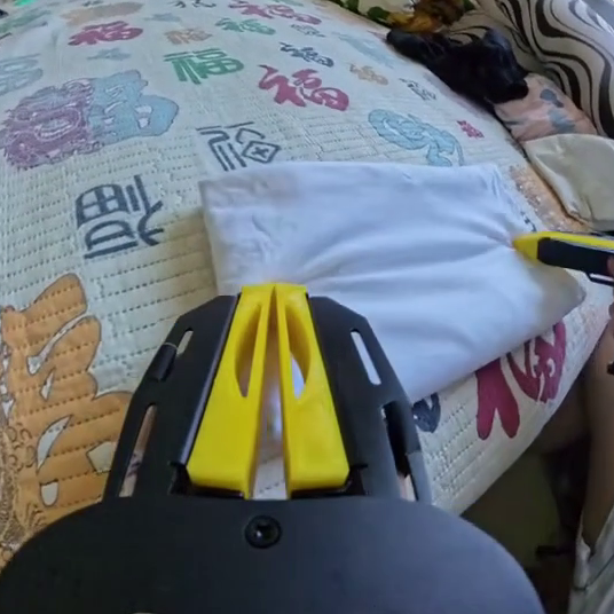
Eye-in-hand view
[request] How far back from the lens is the spot at (105,292)? Reply in plain English.
[reply] The spot at (105,292) sits about 0.177 meters away.
[request] Find which of the spot at (52,244) and the spot at (220,483) lies farther from the camera. Reply in plain English.
[reply] The spot at (52,244) is farther.
[request] Does the camera see the spot at (57,32) at a greater distance than the spot at (120,223)? True or false?
[reply] True.
[request] If I'm looking through this camera, how far away is the spot at (157,249)? Reply in plain English.
[reply] 0.200 meters, roughly.
[request] I'd like to know the distance between the spot at (120,223) and the spot at (220,483). Reply in plain English.
[reply] About 0.203 meters, straight-line.
